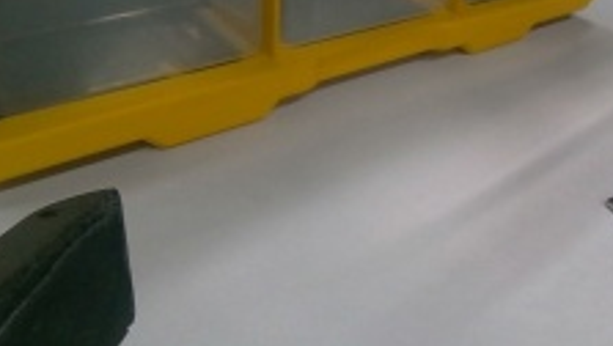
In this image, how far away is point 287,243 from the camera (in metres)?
0.21

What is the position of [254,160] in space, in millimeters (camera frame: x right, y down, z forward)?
(-21, -5, 250)

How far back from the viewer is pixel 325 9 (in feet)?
0.93

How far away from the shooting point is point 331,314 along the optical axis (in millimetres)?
189

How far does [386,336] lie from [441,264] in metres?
0.04

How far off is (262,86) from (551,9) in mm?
219

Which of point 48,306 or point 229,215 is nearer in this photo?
point 48,306

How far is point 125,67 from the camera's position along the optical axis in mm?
241

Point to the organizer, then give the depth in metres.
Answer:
[114, 113], 0.230 metres

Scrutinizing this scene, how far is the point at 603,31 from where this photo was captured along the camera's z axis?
1.285 ft

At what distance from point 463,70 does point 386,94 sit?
0.192 ft

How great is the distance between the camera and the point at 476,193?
0.24 metres

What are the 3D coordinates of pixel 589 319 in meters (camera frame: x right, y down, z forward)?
(0.095, 0.049, 0.192)

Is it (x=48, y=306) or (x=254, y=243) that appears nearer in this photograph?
(x=48, y=306)

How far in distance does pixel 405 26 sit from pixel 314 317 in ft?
0.61

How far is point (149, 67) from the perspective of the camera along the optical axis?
0.25 meters

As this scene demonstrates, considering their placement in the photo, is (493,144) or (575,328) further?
(493,144)

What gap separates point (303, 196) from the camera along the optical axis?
0.768ft
